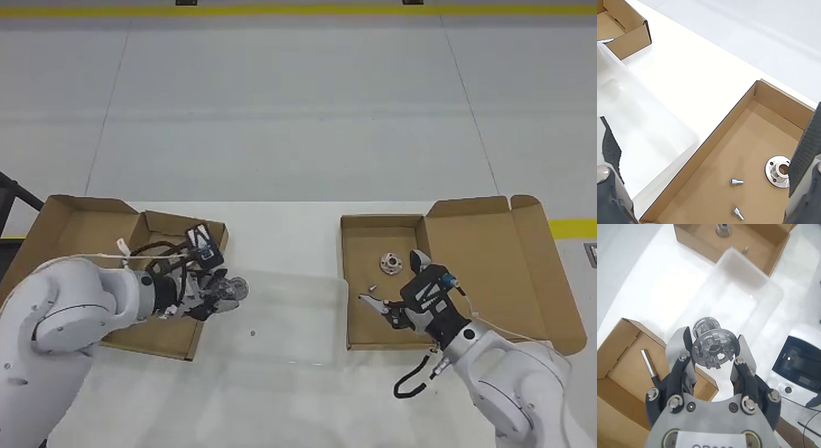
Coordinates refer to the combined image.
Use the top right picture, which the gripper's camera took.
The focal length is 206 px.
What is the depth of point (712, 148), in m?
0.366
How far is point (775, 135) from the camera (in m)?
0.387
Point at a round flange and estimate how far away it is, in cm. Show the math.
Position in the image: (775, 169)
Edges: (776, 187), (777, 155)
Apparent span = √((777 − 776)² + (187 − 155)²) = 32 px
Actual span ≈ 5.2 cm
Distance = focal length × actual span / apparent span = 206 × 5.2 / 32 = 33.5 cm
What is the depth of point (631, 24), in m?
0.498
